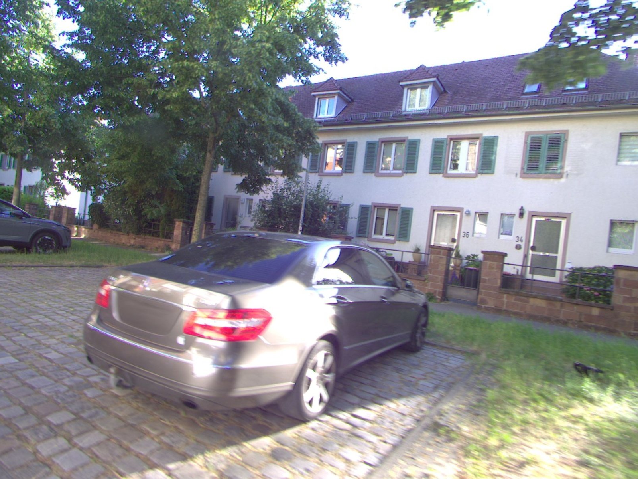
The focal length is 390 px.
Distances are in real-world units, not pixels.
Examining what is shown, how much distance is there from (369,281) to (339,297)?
69 cm

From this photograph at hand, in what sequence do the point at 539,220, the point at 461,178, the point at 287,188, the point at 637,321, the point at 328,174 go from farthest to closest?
1. the point at 328,174
2. the point at 287,188
3. the point at 461,178
4. the point at 539,220
5. the point at 637,321

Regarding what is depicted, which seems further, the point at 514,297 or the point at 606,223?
the point at 606,223

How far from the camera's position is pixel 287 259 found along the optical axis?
10.4 feet

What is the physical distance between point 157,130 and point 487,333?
10.4 meters

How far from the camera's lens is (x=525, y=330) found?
707 centimetres

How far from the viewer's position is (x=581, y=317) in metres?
9.39

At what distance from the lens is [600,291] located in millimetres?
11402

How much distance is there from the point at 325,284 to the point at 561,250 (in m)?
12.8

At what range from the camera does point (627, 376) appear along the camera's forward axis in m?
5.12

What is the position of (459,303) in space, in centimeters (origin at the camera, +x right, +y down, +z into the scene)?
(409, 177, 1131)

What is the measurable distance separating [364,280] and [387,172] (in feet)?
44.5

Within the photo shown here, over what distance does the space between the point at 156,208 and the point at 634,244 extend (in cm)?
1813

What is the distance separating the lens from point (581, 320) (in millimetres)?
9375

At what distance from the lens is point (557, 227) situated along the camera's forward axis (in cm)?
1341

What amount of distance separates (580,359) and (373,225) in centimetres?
1169

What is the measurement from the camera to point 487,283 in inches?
416

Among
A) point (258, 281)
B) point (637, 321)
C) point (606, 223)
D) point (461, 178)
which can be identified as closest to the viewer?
point (258, 281)

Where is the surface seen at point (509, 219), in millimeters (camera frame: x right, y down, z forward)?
(7002, -699, 14359)

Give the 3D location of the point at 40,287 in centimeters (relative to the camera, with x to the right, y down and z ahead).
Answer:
(-502, 85, 718)

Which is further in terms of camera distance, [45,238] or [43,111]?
[43,111]

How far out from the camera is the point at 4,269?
878 centimetres

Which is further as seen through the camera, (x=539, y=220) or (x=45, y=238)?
(x=539, y=220)
